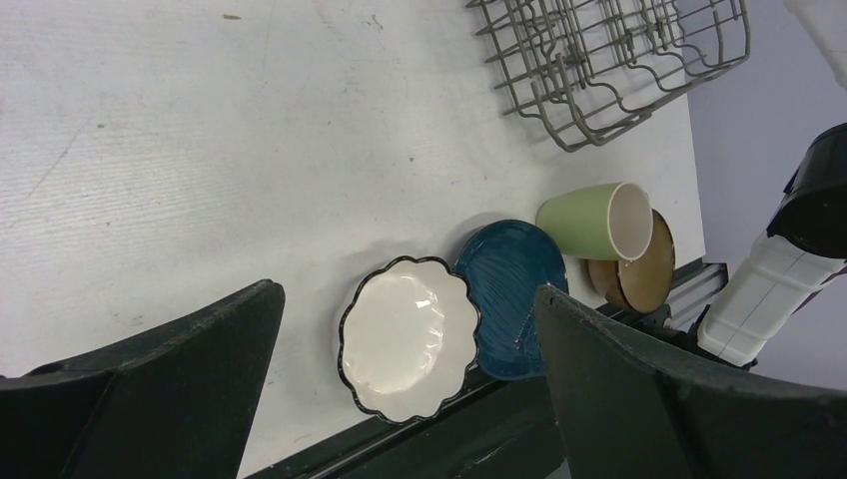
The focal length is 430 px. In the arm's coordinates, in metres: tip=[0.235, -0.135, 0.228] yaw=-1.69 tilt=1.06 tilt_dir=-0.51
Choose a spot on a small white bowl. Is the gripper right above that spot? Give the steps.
Small white bowl: at (410, 318)
Where the gripper would land: (253, 277)
Offset right in the image ≈ 0.143 m
Offset up in the image ≈ -0.039 m
Image right, in the arm's axes = (cos(yaw), sin(yaw)) = (cos(-1.69), sin(-1.69)) = (-0.119, -0.993)
Image up, in the arm's axes = (-sin(yaw), cos(yaw)) = (0.993, -0.119)
Move = offset right × image right + offset up × image up = 0.143 × (-0.119, -0.993) + (-0.039) × (0.993, -0.119) = (-0.056, -0.137) m
New position = tip + move = (0.235, -0.135) + (-0.056, -0.137) = (0.179, -0.272) m
Length of the move = √((-0.056)² + (-0.137)²) = 0.148 m
Lined up (within 0.02 m)? 0.148 ≥ 0.02, so no
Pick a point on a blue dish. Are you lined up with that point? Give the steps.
Blue dish: at (509, 261)
Where the gripper would land: (253, 277)
Offset right in the image ≈ 0.247 m
Offset up in the image ≈ 0.016 m
Image right, in the arm's axes = (cos(yaw), sin(yaw)) = (cos(-1.69), sin(-1.69)) = (-0.119, -0.993)
Image up, in the arm's axes = (-sin(yaw), cos(yaw)) = (0.993, -0.119)
Move = offset right × image right + offset up × image up = 0.247 × (-0.119, -0.993) + 0.016 × (0.993, -0.119) = (-0.014, -0.247) m
New position = tip + move = (0.235, -0.135) + (-0.014, -0.247) = (0.221, -0.382) m
Length of the move = √((-0.014)² + (-0.247)²) = 0.247 m
Lined up (within 0.02 m)? 0.247 ≥ 0.02, so no
